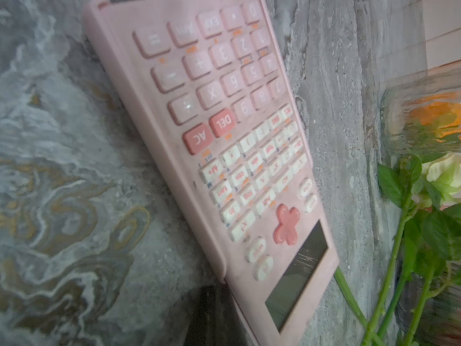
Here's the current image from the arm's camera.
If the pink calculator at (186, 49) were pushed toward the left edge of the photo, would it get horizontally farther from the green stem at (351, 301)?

Yes.

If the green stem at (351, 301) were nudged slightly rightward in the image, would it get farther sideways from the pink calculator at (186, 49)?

Yes.

